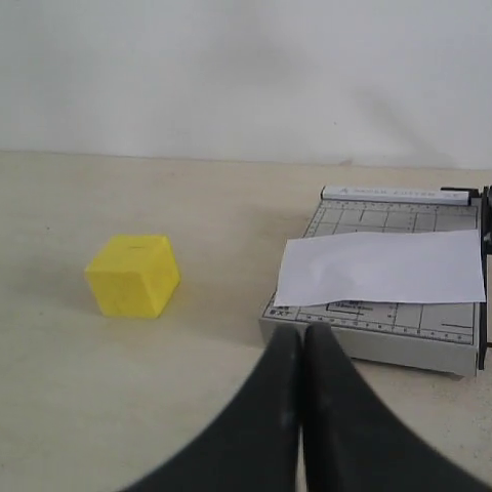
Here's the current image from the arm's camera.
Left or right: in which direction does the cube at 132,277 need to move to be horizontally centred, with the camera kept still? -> right
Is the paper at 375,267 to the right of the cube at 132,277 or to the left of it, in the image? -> right
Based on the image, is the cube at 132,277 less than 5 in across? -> Yes.
